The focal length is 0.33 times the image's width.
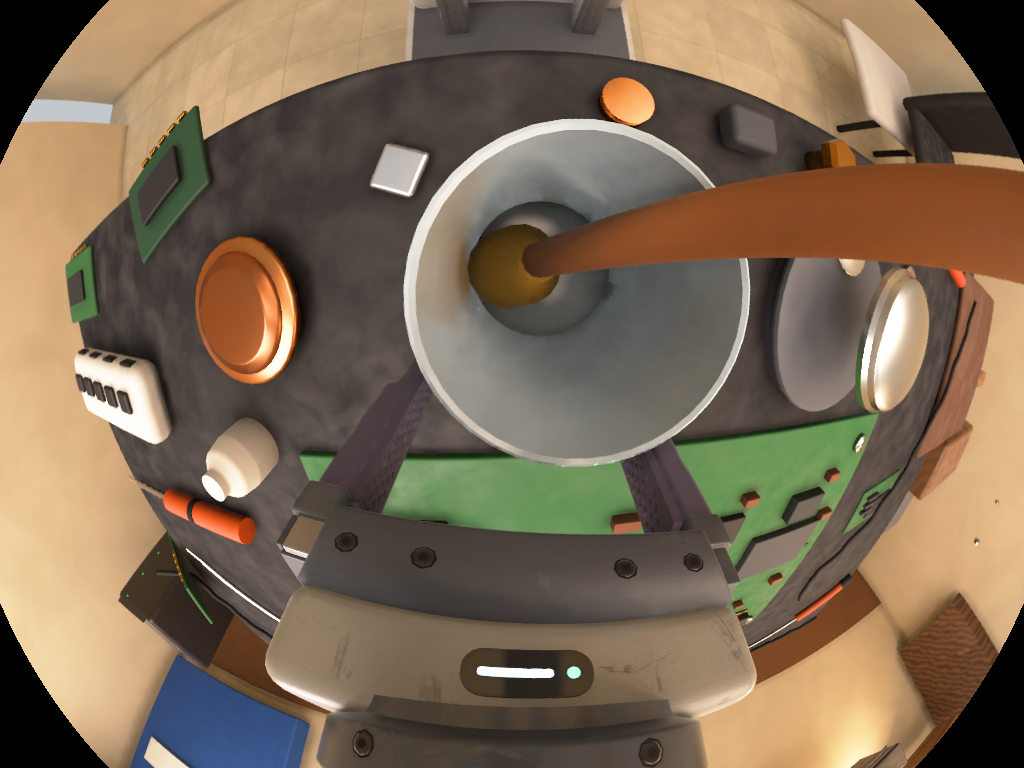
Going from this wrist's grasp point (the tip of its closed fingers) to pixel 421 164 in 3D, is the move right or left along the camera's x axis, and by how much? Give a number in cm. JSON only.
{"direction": "left", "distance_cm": 6.1}

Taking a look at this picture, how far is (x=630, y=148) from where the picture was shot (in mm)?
69

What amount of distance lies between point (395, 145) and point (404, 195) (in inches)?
1.45

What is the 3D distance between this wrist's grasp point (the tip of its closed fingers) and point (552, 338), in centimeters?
5.9

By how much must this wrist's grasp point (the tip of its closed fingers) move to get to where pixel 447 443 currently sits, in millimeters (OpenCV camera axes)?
(-56, 53, 96)

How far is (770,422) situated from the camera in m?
0.265

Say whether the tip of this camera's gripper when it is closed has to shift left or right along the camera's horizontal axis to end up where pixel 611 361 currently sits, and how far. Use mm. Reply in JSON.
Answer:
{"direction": "right", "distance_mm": 42}

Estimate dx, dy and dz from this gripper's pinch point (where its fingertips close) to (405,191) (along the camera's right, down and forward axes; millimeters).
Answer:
(-72, -117, 14)

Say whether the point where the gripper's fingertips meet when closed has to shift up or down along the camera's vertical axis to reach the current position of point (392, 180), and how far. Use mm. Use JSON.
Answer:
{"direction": "up", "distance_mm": 125}

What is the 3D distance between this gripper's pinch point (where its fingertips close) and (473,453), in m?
0.119

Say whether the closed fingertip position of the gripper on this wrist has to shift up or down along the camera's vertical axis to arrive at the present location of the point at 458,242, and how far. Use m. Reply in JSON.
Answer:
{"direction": "up", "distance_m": 0.051}

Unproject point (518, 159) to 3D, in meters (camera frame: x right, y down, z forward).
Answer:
(0.002, -0.063, 0.080)

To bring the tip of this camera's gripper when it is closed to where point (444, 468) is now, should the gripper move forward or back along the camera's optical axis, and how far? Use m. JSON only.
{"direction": "forward", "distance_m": 0.094}

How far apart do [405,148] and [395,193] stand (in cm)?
3.1

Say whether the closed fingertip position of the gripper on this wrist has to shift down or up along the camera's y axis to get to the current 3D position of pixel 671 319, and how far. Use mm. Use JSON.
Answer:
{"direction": "up", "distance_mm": 21}

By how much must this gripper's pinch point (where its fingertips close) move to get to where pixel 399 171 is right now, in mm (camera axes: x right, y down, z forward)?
(-76, -131, 8)

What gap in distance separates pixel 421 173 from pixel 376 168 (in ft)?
0.103

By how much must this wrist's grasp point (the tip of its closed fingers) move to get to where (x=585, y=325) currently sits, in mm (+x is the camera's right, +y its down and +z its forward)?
(44, -33, 44)

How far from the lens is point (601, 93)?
0.509 feet

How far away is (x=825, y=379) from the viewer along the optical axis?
0.219 meters
